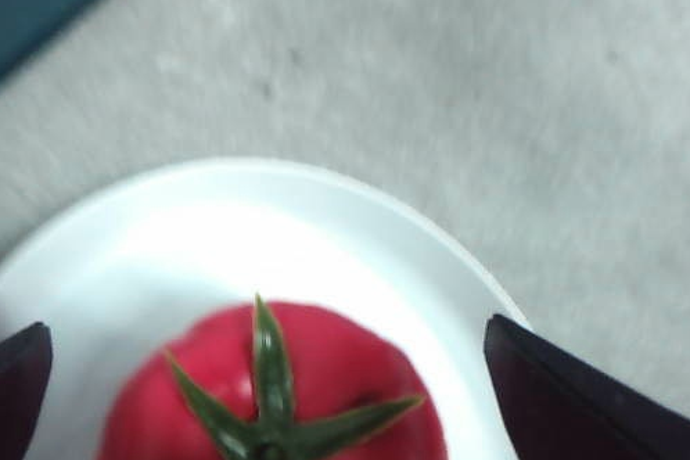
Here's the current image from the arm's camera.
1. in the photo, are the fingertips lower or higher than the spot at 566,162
lower
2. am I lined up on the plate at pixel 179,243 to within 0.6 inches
no
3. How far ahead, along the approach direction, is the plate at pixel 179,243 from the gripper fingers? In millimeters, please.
approximately 83 millimeters
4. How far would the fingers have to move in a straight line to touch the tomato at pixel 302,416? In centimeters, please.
approximately 1.9 centimeters
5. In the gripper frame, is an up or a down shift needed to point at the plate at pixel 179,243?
down
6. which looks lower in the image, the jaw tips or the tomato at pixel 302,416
the tomato at pixel 302,416
